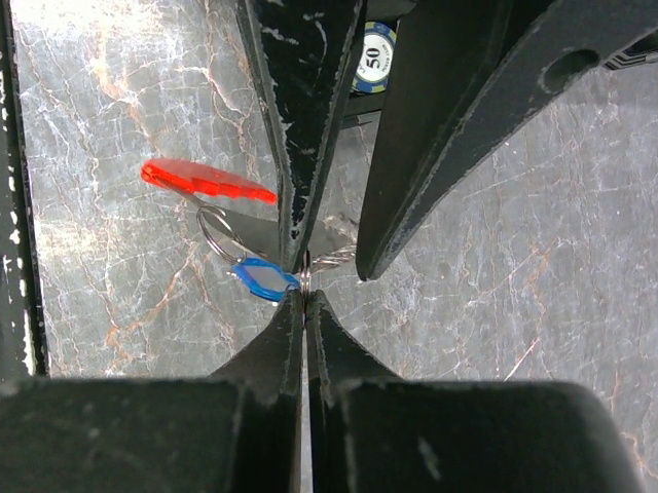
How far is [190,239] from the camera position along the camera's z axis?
30.3 centimetres

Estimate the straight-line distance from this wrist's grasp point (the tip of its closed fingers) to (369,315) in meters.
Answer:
0.219

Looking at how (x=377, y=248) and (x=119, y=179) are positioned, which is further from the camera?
(x=119, y=179)

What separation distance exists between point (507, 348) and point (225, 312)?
0.261m

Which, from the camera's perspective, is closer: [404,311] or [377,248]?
[377,248]

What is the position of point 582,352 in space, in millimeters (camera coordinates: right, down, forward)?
(250, 105, 447)

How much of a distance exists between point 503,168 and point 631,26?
0.321 m

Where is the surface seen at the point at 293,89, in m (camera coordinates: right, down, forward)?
(-0.006, -0.028, 0.079)

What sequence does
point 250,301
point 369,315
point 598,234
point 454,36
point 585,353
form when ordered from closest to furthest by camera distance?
1. point 454,36
2. point 250,301
3. point 369,315
4. point 598,234
5. point 585,353

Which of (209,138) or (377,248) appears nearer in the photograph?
(377,248)

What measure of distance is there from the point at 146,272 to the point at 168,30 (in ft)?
0.516

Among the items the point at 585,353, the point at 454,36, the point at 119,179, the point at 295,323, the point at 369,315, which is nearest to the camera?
the point at 454,36

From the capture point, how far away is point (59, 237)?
27.7 centimetres

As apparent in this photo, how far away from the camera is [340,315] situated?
35.3 cm

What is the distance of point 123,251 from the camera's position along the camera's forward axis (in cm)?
29.1

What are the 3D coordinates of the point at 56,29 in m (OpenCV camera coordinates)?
(-0.161, -0.128, 0.253)

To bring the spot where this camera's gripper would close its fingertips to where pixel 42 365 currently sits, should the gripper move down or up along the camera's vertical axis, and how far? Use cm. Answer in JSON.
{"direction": "down", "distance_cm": 6.4}

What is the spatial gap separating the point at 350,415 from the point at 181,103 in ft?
0.938

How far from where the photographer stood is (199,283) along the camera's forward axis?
312 millimetres

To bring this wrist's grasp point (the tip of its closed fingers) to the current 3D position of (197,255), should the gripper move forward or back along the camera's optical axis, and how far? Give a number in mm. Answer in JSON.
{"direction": "forward", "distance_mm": 158}

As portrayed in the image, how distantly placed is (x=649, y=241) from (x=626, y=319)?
0.081m

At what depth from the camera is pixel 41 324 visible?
28.9 cm

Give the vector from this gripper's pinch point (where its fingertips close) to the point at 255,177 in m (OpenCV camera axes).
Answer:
(-0.044, -0.066, 0.160)

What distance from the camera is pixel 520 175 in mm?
379

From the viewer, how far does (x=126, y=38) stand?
26.6 centimetres

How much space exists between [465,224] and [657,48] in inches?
6.73

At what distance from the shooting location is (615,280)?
1.443 ft
